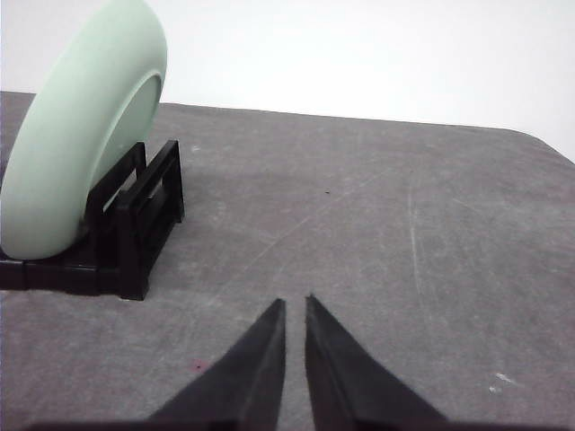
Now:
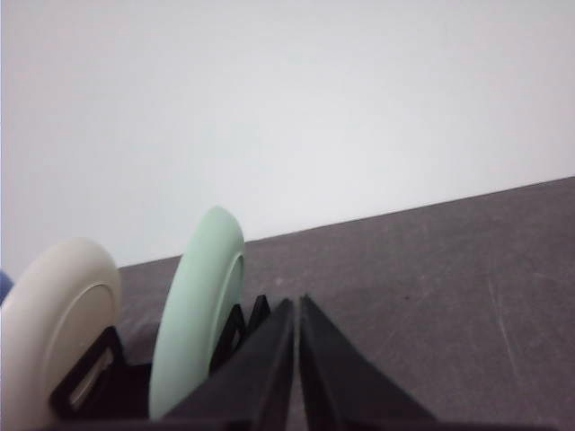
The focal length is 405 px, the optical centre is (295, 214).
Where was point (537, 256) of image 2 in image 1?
[459, 185]
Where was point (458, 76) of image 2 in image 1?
out of view
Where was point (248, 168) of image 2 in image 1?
[187, 14]
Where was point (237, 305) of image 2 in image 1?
[141, 144]
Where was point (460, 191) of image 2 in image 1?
[402, 113]
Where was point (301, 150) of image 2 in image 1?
[254, 12]
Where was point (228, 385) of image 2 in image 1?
on the gripper
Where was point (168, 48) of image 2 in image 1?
out of view
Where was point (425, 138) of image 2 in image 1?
[388, 44]
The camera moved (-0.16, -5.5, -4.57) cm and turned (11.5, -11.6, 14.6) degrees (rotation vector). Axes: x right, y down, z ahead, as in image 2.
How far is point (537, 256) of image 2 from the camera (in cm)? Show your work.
Same point in image 1: (459, 185)
Lens distortion: small
Corrected for the turn = (459, 185) rotated by (-11.5, 11.6, -14.6) degrees = (559, 211)
Parallax in y = 211 - 256 = -45 px
Pixels from centre = 211 - 214 = -3 px
Depth = (focal length * move down - pixels from centre * move ahead) / parallax = (405 * (-5.5) - (-3) * (-4.57)) / (-45) = (-2227.5 - 13.71) / (-45) = -2241.21 / (-45) = 49.8 cm
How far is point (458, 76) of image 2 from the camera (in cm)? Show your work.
Same point in image 1: out of view, so can't triangulate
Depth: about 66.3 cm
